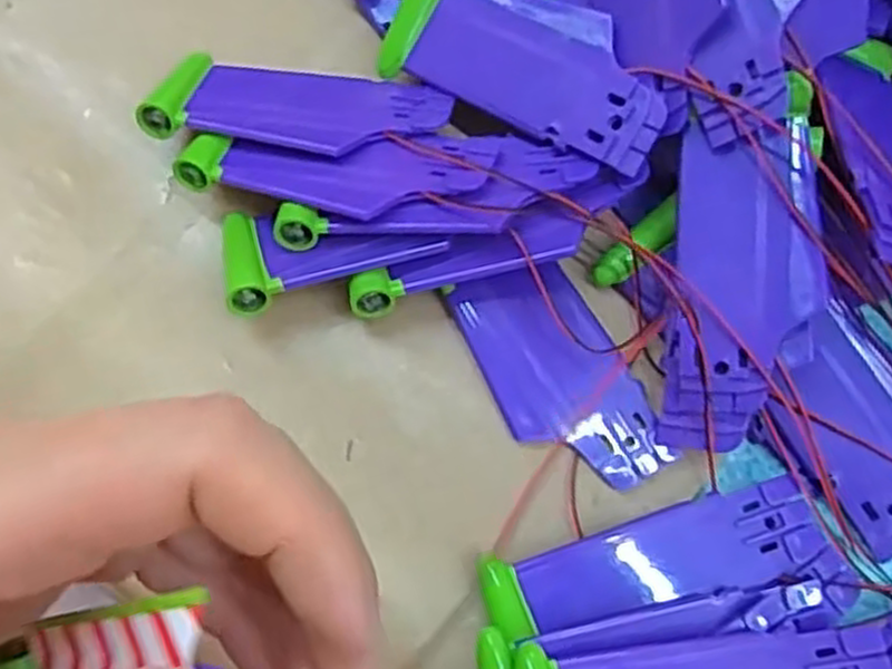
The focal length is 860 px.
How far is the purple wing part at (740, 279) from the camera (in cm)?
23.3
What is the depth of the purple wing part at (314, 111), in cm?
25.9
